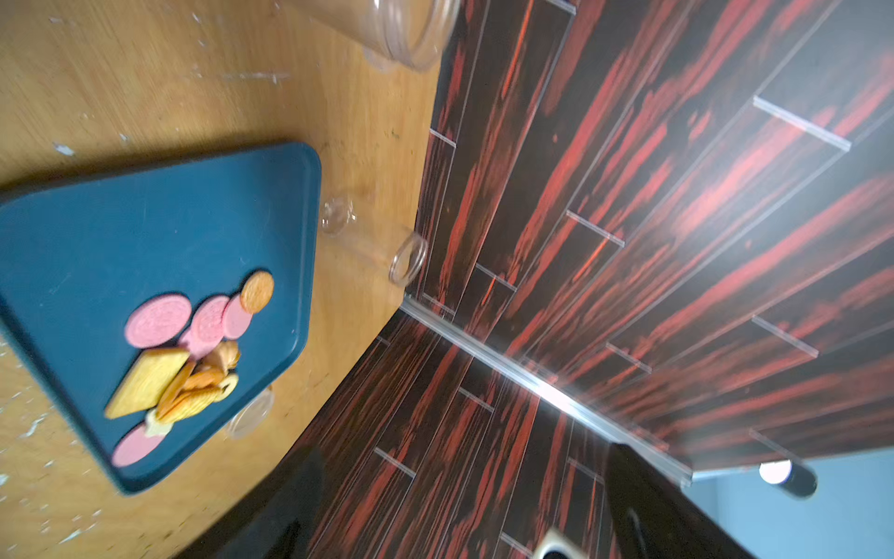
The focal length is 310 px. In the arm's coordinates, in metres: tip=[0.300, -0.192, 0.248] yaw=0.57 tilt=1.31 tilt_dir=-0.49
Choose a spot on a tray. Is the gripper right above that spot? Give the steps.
Tray: at (110, 241)
Where the gripper would land: left of the image
Gap right in the image ≈ -0.028 m (measured parallel to the ground, though from here the point appears right of the landing spot)
Gap up in the image ≈ -0.086 m
Image right, in the arm's axes = (cos(yaw), sin(yaw)) = (cos(0.57), sin(0.57)) = (0.842, 0.540)
Image up, in the arm's axes = (-sin(yaw), cos(yaw)) = (-0.540, 0.842)
Move = gap right × image right + gap up × image up = -0.028 × (0.842, 0.540) + (-0.086) × (-0.540, 0.842) = (0.023, -0.088) m
New position = tip + move = (0.300, -0.192) + (0.023, -0.088) = (0.323, -0.280) m
Distance to move = √(0.023² + (-0.088)²) = 0.091 m
Lined up (within 0.02 m)? 0.091 ≥ 0.02, so no
